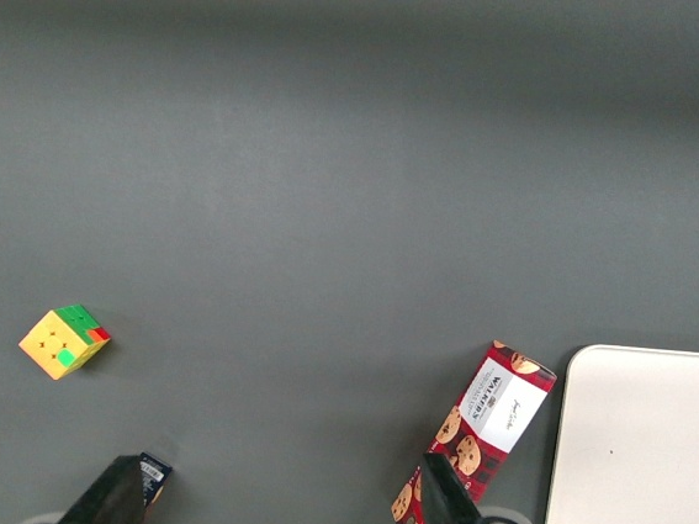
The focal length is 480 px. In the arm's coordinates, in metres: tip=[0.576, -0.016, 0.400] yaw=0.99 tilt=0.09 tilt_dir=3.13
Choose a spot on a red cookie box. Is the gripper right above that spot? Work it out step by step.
Red cookie box: pixel (475, 448)
Spot straight below the gripper: (317, 317)
Gap right in the picture ~ 0.159 m
Gap up in the picture ~ -0.123 m
Picture right, in the arm's axes = (cos(yaw), sin(yaw)) = (cos(0.99), sin(0.99)) = (0.549, 0.836)
Picture up, in the arm's axes = (-sin(yaw), cos(yaw)) = (-0.836, 0.549)
Move = gap right * picture right + gap up * picture up = 0.159 * (0.549, 0.836) + (-0.123) * (-0.836, 0.549) = (0.190, 0.065) m
Target = tip + move = (0.576, -0.016) + (0.190, 0.065) = (0.766, 0.049) m
Length of the move = sqrt(0.190**2 + 0.065**2) = 0.201 m
Lined up (within 0.02 m)? 0.201 >= 0.02, so no
